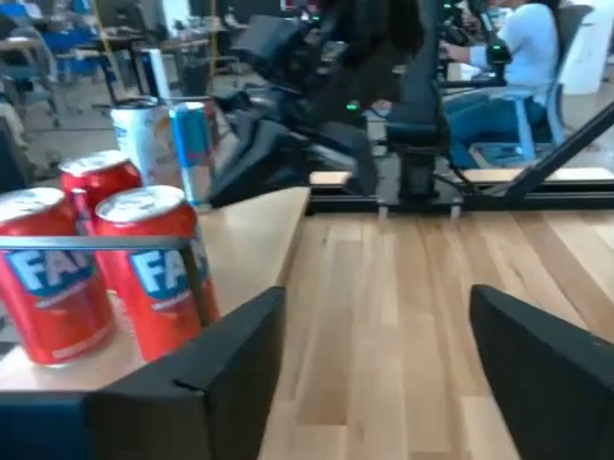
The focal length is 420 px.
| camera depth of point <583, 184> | 62 centimetres |
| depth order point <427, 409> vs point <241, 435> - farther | Point <427, 409> |
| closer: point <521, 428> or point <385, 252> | Point <521, 428> |
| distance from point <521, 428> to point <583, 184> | 68 centimetres |
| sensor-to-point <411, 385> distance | 33 centimetres |
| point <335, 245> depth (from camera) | 55 centimetres |
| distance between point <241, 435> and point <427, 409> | 28 centimetres |
